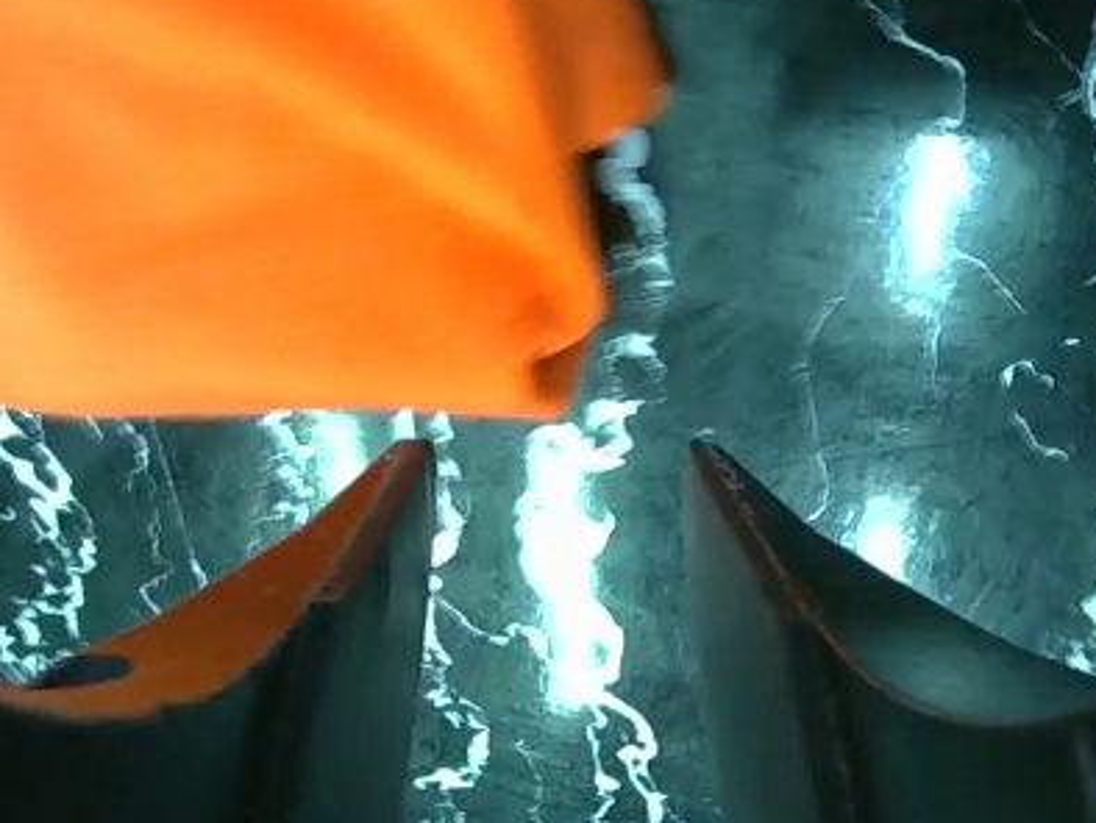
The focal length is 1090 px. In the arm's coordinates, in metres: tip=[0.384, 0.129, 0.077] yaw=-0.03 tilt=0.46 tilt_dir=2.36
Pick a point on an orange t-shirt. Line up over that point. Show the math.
Orange t-shirt: at (157, 20)
Going straight down, the gripper lands at: (682, 244)
Gap right in the image ~ -0.082 m
Gap up in the image ~ 0.044 m
Image right, in the arm's axes = (cos(yaw), sin(yaw)) = (cos(-0.03), sin(-0.03)) = (1.000, -0.030)
Image up, in the arm's axes = (-sin(yaw), cos(yaw)) = (0.030, 1.000)
Move = gap right * image right + gap up * image up = -0.082 * (1.000, -0.030) + 0.044 * (0.030, 1.000) = (-0.081, 0.046) m
New position = tip + move = (0.384, 0.129) + (-0.081, 0.046) = (0.303, 0.175) m
Length of the move = sqrt((-0.081)**2 + 0.046**2) = 0.093 m
Already lined up (within 0.02 m)? 0.093 >= 0.02, so no
